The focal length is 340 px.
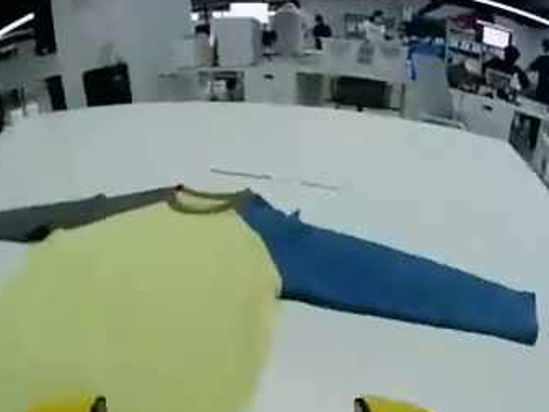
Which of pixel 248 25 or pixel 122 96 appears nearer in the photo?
pixel 248 25

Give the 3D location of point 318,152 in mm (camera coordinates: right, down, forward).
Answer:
(95, -116, 734)

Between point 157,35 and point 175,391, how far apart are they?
340.1 centimetres

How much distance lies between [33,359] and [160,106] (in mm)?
1136

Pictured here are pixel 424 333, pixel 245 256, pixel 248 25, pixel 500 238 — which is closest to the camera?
pixel 424 333

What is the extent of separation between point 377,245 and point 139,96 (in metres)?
3.01

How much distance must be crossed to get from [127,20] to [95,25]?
0.35 meters

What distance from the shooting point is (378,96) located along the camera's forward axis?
3.13 meters

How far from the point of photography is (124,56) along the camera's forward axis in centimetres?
265.8

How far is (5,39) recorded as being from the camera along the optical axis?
4029mm

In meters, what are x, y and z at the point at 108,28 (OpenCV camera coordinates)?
(-1.425, -1.675, 2.579)

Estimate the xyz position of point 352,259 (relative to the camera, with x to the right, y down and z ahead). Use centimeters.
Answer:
(9.3, 6.2, 39.9)

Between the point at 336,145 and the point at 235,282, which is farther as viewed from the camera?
the point at 336,145

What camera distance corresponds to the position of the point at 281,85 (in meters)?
2.43

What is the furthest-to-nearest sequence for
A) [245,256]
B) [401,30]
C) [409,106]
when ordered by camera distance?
[401,30] → [409,106] → [245,256]

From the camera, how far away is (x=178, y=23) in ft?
10.29

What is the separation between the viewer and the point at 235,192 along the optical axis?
540 mm

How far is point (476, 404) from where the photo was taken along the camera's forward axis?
0.22m

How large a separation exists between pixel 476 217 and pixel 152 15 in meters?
3.30

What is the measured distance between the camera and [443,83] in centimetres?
196.9

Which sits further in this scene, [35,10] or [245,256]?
[35,10]

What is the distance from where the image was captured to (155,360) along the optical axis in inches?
10.43

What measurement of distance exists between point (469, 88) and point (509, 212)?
6.577 feet
